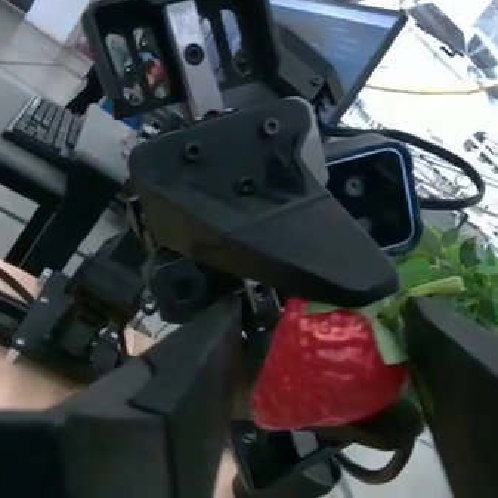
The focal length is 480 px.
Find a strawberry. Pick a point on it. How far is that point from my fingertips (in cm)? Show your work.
Where the fingertips would meet: at (325, 317), depth ≈ 10.9 cm
Strawberry: at (328, 384), depth ≈ 10.0 cm
Forward = object depth - fingertip depth = 10.0 - 10.9 = -0.9 cm
Right of the fingertips ≈ 0.0 cm
Down from the fingertips ≈ 1.3 cm
Total distance = √(forward² + right² + down²) = √((-0.9)² + 0.0² + 1.3²) = 1.6 cm
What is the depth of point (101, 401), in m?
0.061
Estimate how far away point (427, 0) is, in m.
3.840
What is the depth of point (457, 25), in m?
3.919
